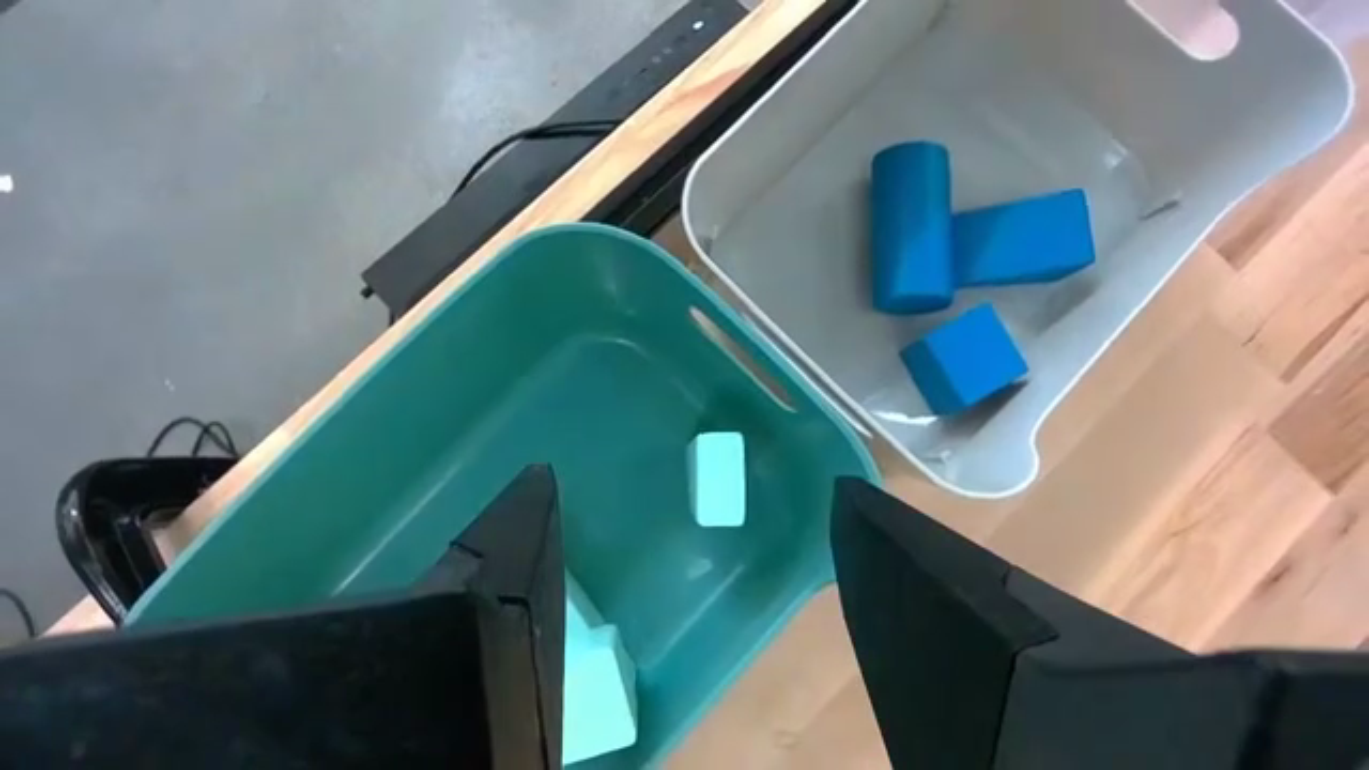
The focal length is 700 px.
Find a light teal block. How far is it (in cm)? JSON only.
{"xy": [715, 448], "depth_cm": 21.9}
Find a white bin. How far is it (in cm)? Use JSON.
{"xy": [1062, 97], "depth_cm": 29.5}
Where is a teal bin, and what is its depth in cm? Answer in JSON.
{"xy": [582, 360], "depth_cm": 28.0}
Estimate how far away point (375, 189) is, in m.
1.179
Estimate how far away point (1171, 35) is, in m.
0.253
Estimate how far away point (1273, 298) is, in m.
0.296
